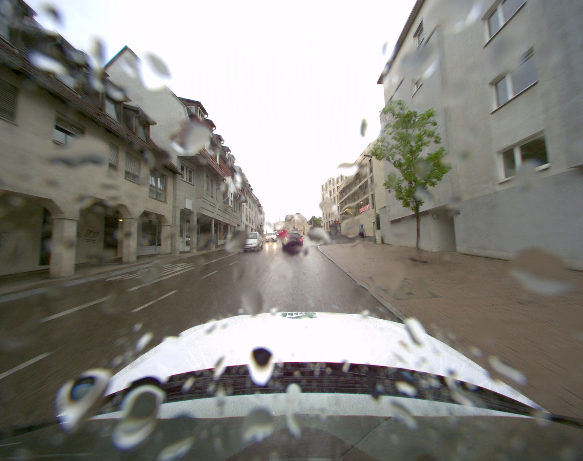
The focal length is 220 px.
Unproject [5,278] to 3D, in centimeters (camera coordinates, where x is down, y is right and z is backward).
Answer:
(187, -1110, -836)

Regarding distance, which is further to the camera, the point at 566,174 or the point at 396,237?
the point at 396,237

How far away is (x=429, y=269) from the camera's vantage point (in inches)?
283

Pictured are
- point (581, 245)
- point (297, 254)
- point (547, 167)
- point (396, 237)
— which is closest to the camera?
point (581, 245)

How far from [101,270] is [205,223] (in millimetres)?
16449

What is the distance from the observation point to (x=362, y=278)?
6.62m

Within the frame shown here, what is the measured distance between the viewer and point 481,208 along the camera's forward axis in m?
8.97

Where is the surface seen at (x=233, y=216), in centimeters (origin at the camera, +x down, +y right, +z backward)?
(-168, -804, -2835)

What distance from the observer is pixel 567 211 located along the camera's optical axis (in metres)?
6.16

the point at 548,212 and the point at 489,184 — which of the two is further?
the point at 489,184

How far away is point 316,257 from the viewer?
12300 mm

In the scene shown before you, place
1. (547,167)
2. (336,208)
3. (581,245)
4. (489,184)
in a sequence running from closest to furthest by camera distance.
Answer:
(581,245) < (547,167) < (489,184) < (336,208)

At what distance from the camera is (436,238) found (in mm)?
12349

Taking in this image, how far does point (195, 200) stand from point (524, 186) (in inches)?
777

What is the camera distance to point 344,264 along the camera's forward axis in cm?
927

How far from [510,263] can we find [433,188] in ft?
17.8

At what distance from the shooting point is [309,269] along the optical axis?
864 centimetres

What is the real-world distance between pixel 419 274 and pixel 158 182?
16.4 metres

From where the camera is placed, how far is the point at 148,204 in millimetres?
13467

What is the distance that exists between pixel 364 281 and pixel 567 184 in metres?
6.30

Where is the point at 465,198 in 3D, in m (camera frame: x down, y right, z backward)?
(-1.36, 7.67, -9.83)

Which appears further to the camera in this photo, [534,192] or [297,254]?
[297,254]

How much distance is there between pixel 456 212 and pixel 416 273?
5786 mm
